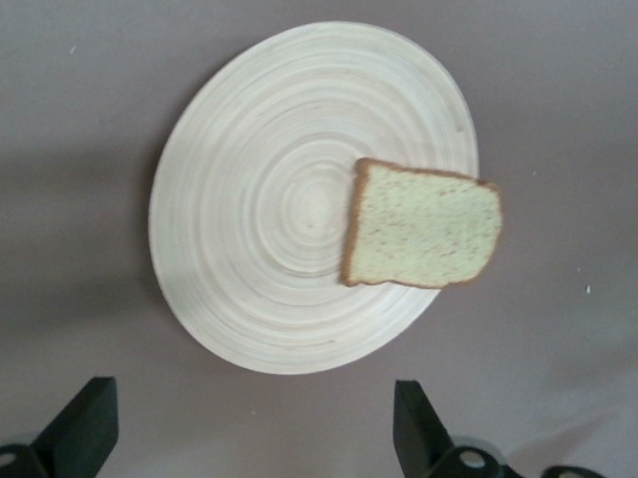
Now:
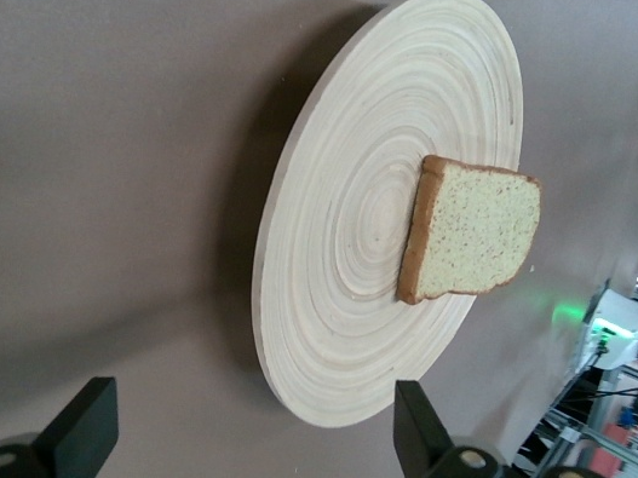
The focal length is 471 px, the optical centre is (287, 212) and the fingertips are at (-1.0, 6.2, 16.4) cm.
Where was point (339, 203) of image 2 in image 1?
[255, 191]
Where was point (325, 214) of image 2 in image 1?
[237, 198]
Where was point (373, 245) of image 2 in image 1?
[306, 230]
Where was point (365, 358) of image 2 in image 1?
[302, 325]
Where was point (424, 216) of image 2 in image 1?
[354, 209]
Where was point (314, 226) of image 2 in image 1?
[224, 205]
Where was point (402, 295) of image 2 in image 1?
[342, 278]
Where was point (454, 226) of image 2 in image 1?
[388, 221]
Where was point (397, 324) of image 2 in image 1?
[342, 304]
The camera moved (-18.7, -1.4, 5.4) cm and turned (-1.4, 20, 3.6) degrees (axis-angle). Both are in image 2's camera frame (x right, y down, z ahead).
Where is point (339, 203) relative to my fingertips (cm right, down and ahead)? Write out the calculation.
In image 1: (255, 191)
Lens distortion: small
Corrected for the turn = (255, 191) rotated by (1.4, -20, -3.6) degrees = (77, 185)
Disparity in x = 77 - 339 = -262 px
Pixels from centre = 77 - 287 = -210 px
Depth = (focal length * move right - pixels from centre * move ahead) / disparity = (471 * (-18.7) - (-210) * 5.4) / (-262) = (-8807.7 - (-1134)) / (-262) = -7673.7 / (-262) = 29.3 cm
Right of the camera = (x - centre x) * depth / focal length = (339 - 287) * 29.3 / 471 = 3.2 cm
Down from the camera = (y - centre y) * depth / focal length = (203 - 212) * 29.3 / 471 = -0.6 cm
Offset = (right, down, depth) - fingertips = (3.2, -0.6, 29.3) - (-1.0, 6.2, 16.4) = (4.2, -6.8, 12.9) cm
Between the fingers? no
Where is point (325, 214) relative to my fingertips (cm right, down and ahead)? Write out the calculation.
In image 1: (237, 198)
Lens distortion: small
Corrected for the turn = (237, 198) rotated by (1.4, -20, -3.6) degrees = (55, 193)
Disparity in x = 55 - 325 = -270 px
Pixels from centre = 55 - 287 = -232 px
Depth = (focal length * move right - pixels from centre * move ahead) / disparity = (471 * (-18.7) - (-232) * 5.4) / (-270) = (-8807.7 - (-1252.8)) / (-270) = -7554.9 / (-270) = 28.0 cm
Right of the camera = (x - centre x) * depth / focal length = (325 - 287) * 28.0 / 471 = 2.3 cm
Down from the camera = (y - centre y) * depth / focal length = (214 - 212) * 28.0 / 471 = 0.1 cm
Offset = (right, down, depth) - fingertips = (2.3, 0.1, 28.0) - (-1.0, 6.2, 16.4) = (3.3, -6.1, 11.6) cm
Between the fingers? no
